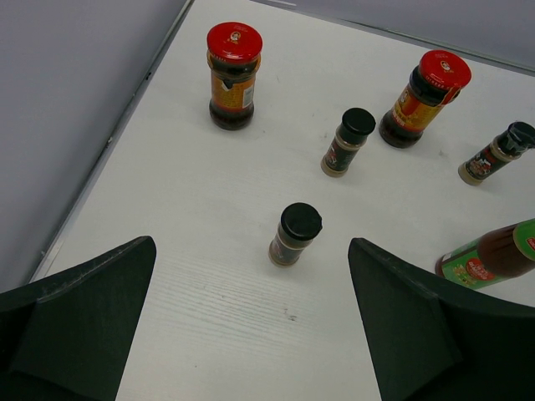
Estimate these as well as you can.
The real width of the red lid at column 235, row 42 is roughly 6 centimeters.
For the red-lidded jar at column 437, row 81 versus the tall bottle at column 498, row 256, closer to the camera is the tall bottle.
